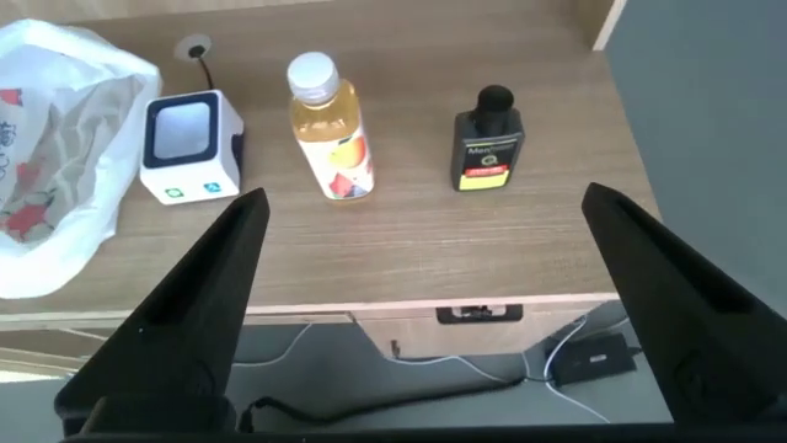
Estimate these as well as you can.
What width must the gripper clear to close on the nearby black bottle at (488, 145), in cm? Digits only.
6.2
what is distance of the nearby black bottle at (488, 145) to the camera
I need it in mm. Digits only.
367
